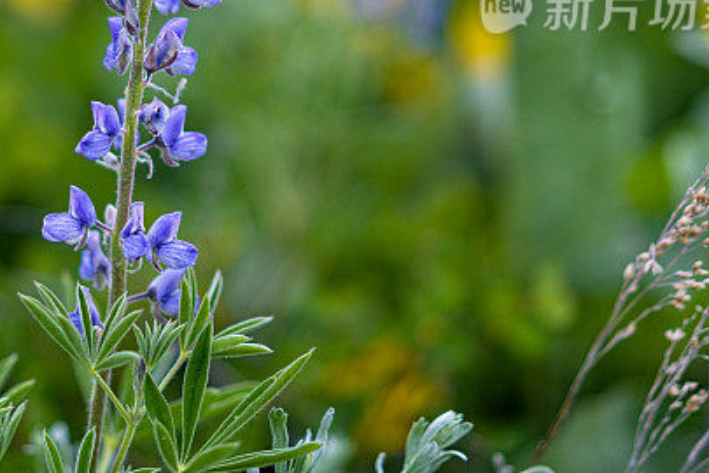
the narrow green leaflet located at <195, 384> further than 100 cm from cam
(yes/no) No
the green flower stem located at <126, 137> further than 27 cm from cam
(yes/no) Yes
